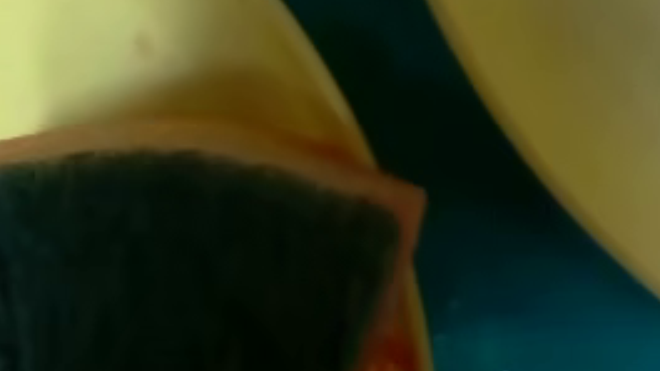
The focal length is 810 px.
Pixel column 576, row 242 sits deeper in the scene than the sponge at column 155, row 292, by 3.2 centimetres.
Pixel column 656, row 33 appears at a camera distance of 10.3 centimetres.
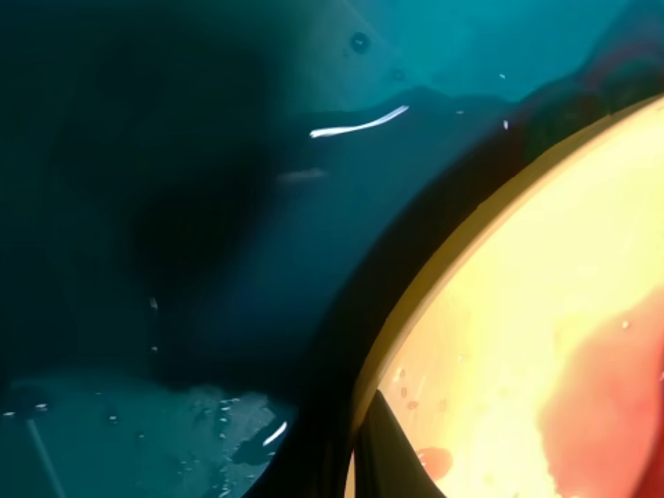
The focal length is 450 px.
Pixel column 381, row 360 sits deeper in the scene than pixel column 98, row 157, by 2.2 centimetres.
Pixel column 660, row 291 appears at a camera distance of 10.8 centimetres.
